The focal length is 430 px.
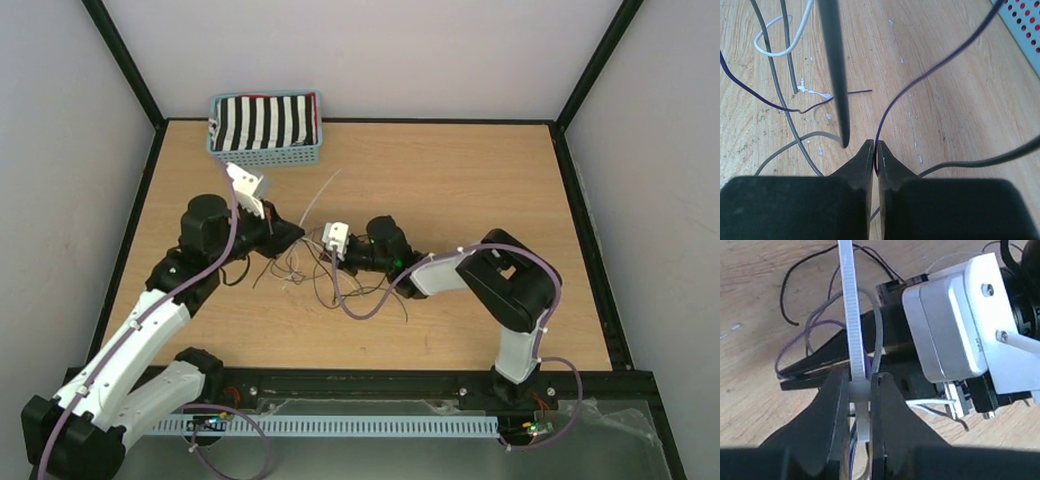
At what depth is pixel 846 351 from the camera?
0.867 feet

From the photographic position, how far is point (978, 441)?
42.5cm

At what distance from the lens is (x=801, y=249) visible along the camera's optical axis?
0.403 metres

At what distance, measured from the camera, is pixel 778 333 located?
37.2 cm

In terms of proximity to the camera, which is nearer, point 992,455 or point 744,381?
point 992,455

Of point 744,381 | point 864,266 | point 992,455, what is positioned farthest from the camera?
point 864,266

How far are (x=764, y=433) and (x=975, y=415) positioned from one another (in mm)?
205

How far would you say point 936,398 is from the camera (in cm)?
23.8

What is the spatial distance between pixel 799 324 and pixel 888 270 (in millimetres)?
114

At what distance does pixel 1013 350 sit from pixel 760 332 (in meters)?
0.243

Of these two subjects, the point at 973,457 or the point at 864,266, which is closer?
the point at 973,457

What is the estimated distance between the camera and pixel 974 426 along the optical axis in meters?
0.428

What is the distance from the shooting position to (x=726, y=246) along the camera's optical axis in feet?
1.223

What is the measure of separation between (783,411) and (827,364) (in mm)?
99

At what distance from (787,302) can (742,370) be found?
75 mm

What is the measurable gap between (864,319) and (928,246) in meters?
0.248

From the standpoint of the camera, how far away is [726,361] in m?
0.347

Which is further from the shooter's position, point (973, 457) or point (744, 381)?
point (744, 381)

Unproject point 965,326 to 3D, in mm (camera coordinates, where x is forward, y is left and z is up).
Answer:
(182, -36, 14)

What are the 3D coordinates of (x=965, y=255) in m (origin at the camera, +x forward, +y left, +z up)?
(0.486, -0.097, 0.119)

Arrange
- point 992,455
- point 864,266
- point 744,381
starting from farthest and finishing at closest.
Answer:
point 864,266, point 744,381, point 992,455

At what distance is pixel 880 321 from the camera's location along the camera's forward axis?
23.2cm

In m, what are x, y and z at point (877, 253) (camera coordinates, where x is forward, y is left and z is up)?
(0.437, 0.003, 0.109)
